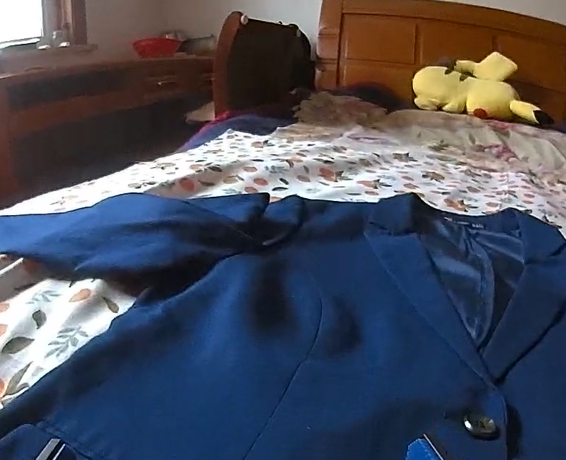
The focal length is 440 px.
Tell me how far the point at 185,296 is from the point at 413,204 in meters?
0.32

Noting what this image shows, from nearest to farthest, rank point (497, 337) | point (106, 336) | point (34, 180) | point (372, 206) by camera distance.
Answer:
point (106, 336) → point (497, 337) → point (372, 206) → point (34, 180)

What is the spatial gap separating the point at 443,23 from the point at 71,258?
5.790 feet

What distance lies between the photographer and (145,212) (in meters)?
0.42

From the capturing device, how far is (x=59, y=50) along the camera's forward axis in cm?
157.6

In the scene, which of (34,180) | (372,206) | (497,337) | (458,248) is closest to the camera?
(497,337)

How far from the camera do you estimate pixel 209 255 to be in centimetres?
36.2

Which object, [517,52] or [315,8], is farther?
[315,8]

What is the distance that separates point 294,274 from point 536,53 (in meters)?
1.70

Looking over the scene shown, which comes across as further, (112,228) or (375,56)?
(375,56)

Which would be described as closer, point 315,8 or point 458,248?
point 458,248

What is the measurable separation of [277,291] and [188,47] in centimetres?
211.1

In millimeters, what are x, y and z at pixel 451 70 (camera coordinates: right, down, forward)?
(642, -636, 1513)

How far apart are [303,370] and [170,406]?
81 millimetres

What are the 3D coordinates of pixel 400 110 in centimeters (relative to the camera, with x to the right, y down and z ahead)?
(42.0, -44.1, 149.6)

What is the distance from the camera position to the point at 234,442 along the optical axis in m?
0.19

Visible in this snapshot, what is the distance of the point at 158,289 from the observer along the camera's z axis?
33.5 cm

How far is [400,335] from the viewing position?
289 millimetres

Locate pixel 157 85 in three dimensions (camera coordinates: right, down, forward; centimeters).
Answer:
(-47.5, -58.6, 160.9)

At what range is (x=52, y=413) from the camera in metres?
0.19

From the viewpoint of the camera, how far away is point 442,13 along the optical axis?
1.60 m

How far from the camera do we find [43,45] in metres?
1.54

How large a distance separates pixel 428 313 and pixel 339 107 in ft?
4.23
